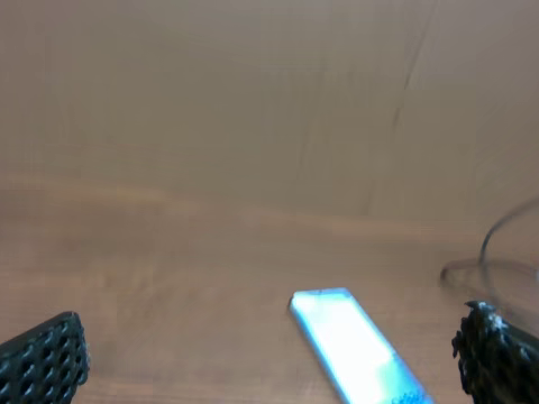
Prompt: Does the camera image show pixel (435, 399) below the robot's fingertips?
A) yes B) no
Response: A

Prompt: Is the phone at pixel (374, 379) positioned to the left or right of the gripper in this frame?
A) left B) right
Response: B

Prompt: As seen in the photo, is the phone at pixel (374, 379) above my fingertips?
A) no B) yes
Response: A

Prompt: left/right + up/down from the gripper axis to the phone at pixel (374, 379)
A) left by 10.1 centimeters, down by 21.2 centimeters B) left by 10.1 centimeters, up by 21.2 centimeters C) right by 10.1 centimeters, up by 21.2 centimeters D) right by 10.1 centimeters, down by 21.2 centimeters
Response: D

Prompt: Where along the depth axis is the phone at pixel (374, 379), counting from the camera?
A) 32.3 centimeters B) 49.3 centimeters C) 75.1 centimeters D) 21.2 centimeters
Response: A

